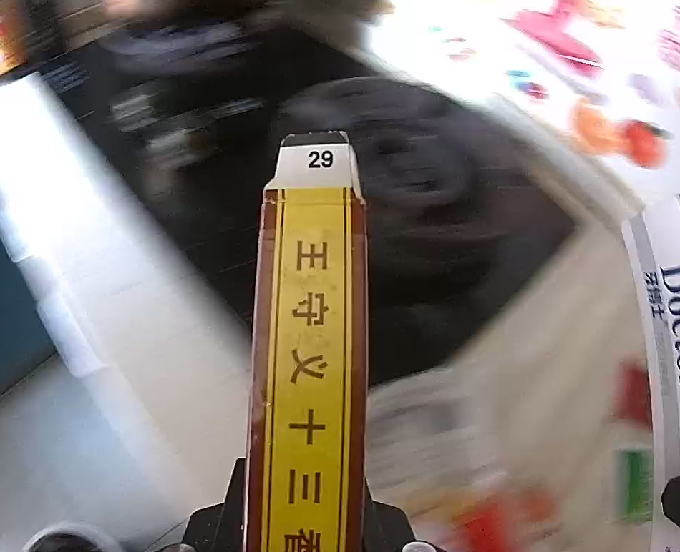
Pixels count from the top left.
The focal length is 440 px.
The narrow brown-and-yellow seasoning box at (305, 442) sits 7.4 centimeters from the camera.
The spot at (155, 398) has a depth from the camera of 30.5 centimeters.
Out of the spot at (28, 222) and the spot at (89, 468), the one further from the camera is the spot at (89, 468).
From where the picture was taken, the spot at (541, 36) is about 45.5 centimeters away.
